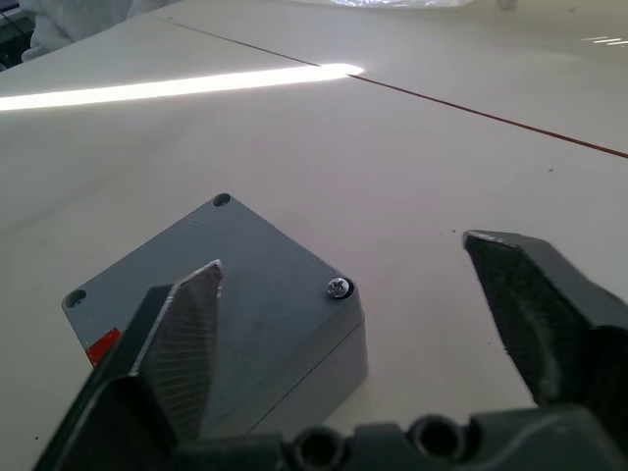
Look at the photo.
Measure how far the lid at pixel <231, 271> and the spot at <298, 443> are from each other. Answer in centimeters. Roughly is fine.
Straight line: 7 centimeters.
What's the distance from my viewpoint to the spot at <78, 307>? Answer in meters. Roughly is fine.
Its depth is about 0.12 meters.
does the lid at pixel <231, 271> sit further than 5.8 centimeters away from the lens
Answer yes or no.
yes
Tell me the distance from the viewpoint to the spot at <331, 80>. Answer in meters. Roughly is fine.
The spot at <331, 80> sits about 0.32 meters away.
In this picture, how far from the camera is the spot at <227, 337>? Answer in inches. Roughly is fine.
That's 4 inches.
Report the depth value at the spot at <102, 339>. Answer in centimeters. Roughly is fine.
Depth: 11 centimeters.
